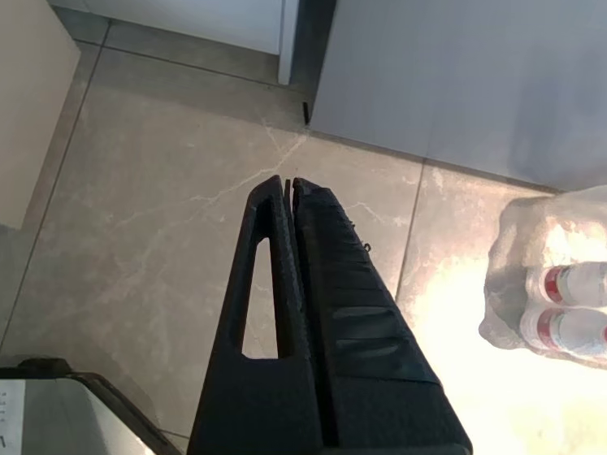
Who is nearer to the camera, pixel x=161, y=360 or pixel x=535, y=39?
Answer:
Pixel x=535, y=39, it seems.
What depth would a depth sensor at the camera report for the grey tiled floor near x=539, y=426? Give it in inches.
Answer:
34.0 inches.
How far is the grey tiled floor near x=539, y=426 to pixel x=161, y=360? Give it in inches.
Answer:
The distance is about 23.7 inches.
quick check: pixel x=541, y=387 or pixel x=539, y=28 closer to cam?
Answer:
That would be pixel x=539, y=28.
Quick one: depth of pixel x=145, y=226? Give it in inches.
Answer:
Maybe 33.0 inches.
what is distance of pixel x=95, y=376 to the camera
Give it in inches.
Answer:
Maybe 30.3 inches.
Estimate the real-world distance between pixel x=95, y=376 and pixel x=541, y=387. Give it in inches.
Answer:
About 27.4 inches, straight-line.
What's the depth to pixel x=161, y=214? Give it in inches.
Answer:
It's roughly 33.2 inches from the lens.
